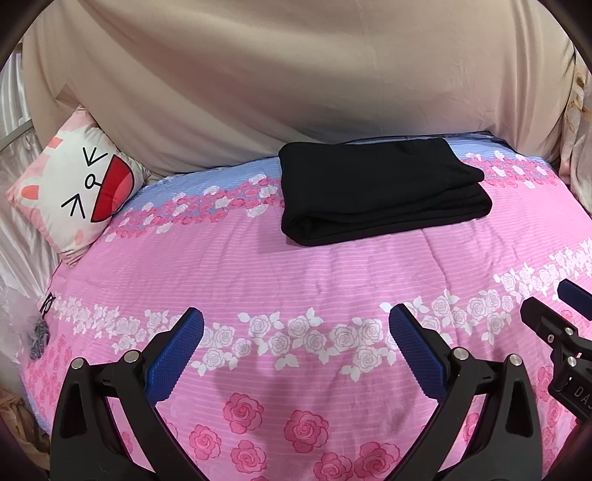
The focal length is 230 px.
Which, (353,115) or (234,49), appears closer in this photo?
(234,49)

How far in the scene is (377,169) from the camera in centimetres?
29.6

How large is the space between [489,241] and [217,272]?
35.8 centimetres

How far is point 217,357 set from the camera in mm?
192

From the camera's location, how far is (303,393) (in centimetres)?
15.7

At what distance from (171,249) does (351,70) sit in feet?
1.332

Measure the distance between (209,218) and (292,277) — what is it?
203 mm

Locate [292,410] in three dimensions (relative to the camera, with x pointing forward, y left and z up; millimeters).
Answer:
(147, 2, -136)

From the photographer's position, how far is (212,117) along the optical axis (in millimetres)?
394

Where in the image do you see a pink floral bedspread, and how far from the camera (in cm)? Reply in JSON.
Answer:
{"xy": [296, 266], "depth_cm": 25.9}

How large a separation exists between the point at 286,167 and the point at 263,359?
0.258m

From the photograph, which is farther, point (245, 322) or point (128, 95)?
point (128, 95)

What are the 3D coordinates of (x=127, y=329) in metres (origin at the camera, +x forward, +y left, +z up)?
(0.227, 0.223, -0.118)

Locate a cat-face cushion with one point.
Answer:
(74, 185)

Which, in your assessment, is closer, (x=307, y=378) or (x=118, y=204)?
(x=307, y=378)

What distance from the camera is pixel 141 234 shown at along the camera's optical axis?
38.8 cm

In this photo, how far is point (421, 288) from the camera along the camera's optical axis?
20.3cm

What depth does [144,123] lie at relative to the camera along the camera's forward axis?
0.386 m

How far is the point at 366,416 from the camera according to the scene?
13.1cm

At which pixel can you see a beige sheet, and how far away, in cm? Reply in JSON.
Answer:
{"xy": [296, 81], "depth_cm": 30.2}
